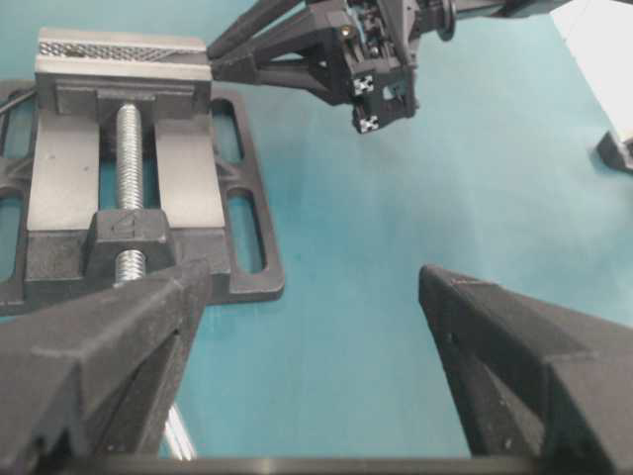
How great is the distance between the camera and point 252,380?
0.30 meters

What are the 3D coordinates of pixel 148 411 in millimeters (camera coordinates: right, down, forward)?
(-32, 36, 127)

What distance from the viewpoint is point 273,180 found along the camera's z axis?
0.40 m

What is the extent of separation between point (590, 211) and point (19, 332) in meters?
0.43

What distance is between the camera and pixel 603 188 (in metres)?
0.47

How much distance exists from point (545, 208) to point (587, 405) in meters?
0.38

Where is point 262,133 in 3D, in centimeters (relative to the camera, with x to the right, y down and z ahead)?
(-3.0, -6.9, 43.1)

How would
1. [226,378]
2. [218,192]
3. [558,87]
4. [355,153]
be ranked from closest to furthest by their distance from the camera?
[226,378], [218,192], [355,153], [558,87]

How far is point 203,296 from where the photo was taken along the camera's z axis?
6.26 inches

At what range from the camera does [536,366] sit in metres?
0.10

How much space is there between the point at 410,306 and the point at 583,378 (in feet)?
0.87

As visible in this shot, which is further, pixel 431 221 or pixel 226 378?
pixel 431 221

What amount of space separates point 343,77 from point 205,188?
0.10 metres

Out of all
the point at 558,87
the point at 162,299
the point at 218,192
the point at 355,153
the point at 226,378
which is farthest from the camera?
the point at 558,87

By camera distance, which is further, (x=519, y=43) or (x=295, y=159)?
(x=519, y=43)

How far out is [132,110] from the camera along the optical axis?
1.176 ft

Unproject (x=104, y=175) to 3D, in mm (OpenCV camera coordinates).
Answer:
(-119, -34, 369)

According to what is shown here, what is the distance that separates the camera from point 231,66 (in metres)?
0.37

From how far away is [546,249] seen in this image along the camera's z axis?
41.1cm

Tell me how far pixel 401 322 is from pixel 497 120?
0.24 metres

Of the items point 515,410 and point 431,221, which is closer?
point 515,410

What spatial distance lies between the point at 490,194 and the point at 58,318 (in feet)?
1.23

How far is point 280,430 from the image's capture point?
0.944 ft
